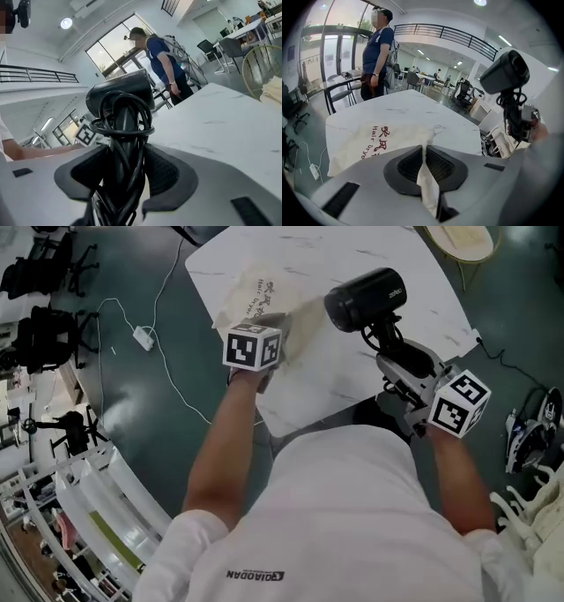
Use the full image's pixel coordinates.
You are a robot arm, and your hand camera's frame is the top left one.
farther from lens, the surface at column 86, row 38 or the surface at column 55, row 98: the surface at column 86, row 38
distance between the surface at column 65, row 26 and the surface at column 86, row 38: 1.28 m
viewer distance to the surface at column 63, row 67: 3.31 m
